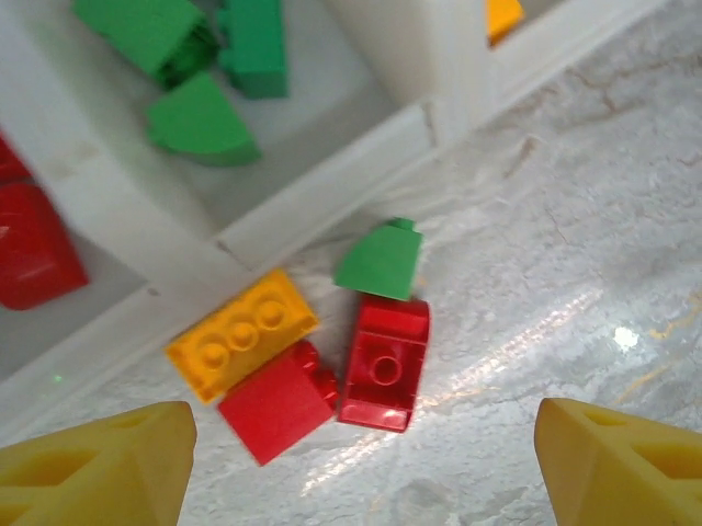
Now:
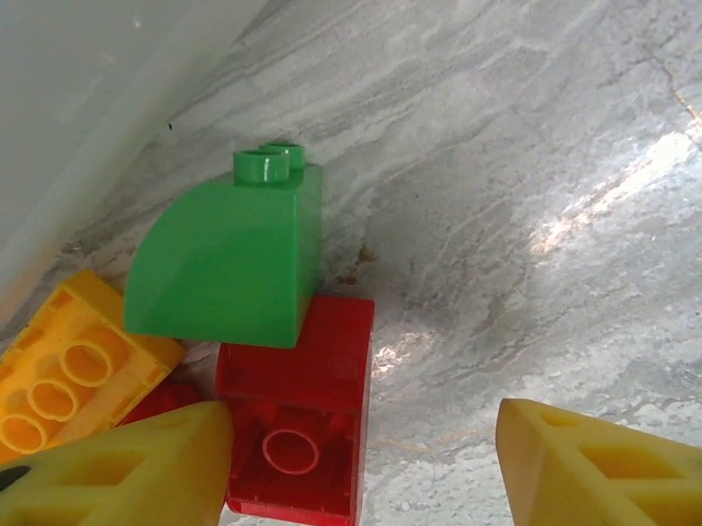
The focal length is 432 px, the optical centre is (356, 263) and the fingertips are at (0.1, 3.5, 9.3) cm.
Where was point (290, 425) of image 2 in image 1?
[388, 354]
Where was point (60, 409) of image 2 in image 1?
[245, 342]
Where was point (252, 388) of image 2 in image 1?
[376, 328]
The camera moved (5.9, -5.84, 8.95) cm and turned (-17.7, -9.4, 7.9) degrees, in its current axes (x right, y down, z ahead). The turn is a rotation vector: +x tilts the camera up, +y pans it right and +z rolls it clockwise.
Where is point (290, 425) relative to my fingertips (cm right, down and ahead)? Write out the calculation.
Same point in image 1: (388, 354)
Lens distortion: small
Corrected for the turn = (388, 354) rotated by (17.7, 9.4, -7.9) degrees = (463, 210)
Shift in y = 210 − 425 = -215 px
Pixels from centre = 210 − 263 = -53 px
Depth = (focal length × move down − pixels from centre × move ahead) ÷ shift = (432 × (-5.84) − (-53) × 8.95) ÷ (-215) = (-2522.88 − (-474.35)) ÷ (-215) = -2048.53 ÷ (-215) = 9.5 cm
Right of the camera = (x − centre x) × depth ÷ focal length = (290 − 356) × 9.5 ÷ 432 = -1.5 cm
Down from the camera = (y − centre y) × depth ÷ focal length = (425 − 263) × 9.5 ÷ 432 = 3.6 cm
From the fingertips = (right, down, depth) − fingertips = (-1.5, 3.6, 9.5) − (0.1, 3.5, 9.3) = (-1.6, 0.1, 0.2) cm
Between the fingers? yes
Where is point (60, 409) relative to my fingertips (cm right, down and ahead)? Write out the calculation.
Same point in image 1: (245, 342)
Lens distortion: small
Corrected for the turn = (245, 342) rotated by (17.7, 9.4, -7.9) degrees = (322, 216)
Shift in x = 322 − 60 = 262 px
Pixels from centre = 322 − 356 = -34 px
Depth = (focal length × move right − pixels from centre × move ahead) ÷ shift = (432 × 5.9 − (-34) × 8.95) ÷ 262 = (2548.8 − (-304.3)) ÷ 262 = 2853.1 ÷ 262 = 10.9 cm
Right of the camera = (x − centre x) × depth ÷ focal length = (60 − 356) × 10.9 ÷ 432 = -7.5 cm
Down from the camera = (y − centre y) × depth ÷ focal length = (409 − 263) × 10.9 ÷ 432 = 3.7 cm
From the fingertips = (right, down, depth) − fingertips = (-7.5, 3.7, 10.9) − (0.1, 3.5, 9.3) = (-7.6, 0.2, 1.6) cm
Between the fingers? no
